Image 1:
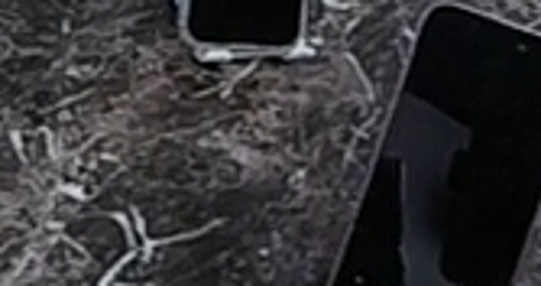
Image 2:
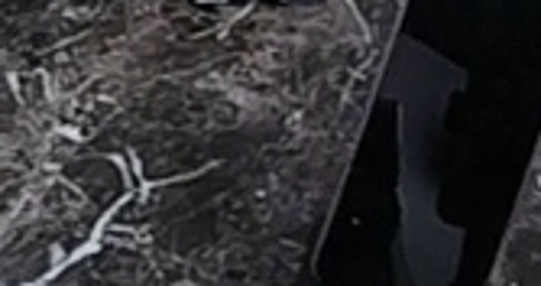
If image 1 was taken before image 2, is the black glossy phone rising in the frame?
Yes
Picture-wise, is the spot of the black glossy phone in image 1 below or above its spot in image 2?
Below
